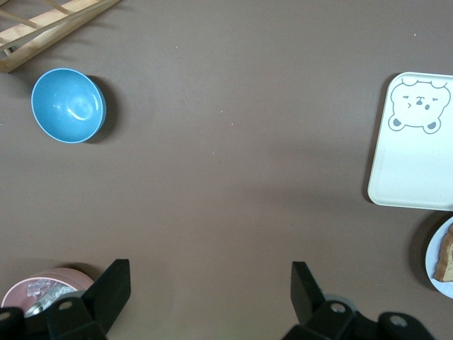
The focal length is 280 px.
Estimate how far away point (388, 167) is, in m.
0.565
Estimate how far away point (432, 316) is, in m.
0.639
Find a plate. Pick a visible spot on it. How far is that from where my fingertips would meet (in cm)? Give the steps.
Where the fingertips would meet: pixel (211, 276), depth ≈ 16.4 cm
Plate: pixel (411, 176), depth ≈ 56.8 cm
Forward = object depth − fingertip depth = 56.8 − 16.4 = 40.4 cm
Right of the fingertips ≈ 39.2 cm
Down from the fingertips ≈ -5.5 cm
Total distance = √(forward² + right² + down²) = √(40.4² + 39.2² + (-5.5)²) = 56.6 cm
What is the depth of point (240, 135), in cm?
56.1
